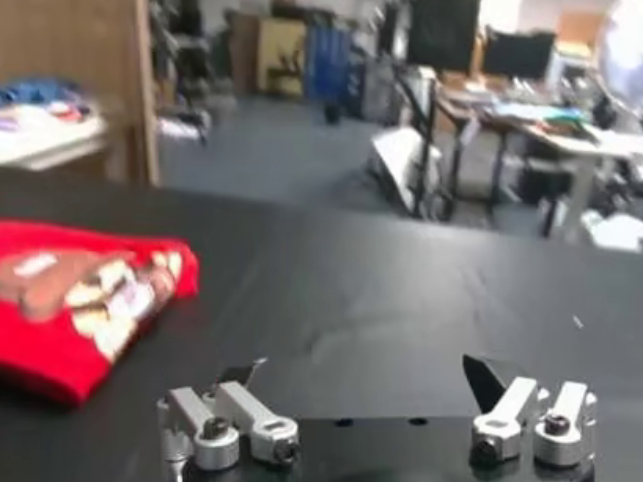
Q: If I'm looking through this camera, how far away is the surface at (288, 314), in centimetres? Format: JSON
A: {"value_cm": 49.8}
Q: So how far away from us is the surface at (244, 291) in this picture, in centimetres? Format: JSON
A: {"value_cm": 53.3}
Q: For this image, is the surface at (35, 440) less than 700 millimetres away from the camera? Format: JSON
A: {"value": true}
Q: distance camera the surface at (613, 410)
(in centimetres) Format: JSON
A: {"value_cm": 39.2}
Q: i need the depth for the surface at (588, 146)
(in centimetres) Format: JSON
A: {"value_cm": 152.9}
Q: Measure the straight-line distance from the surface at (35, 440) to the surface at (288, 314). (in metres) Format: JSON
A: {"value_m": 0.229}
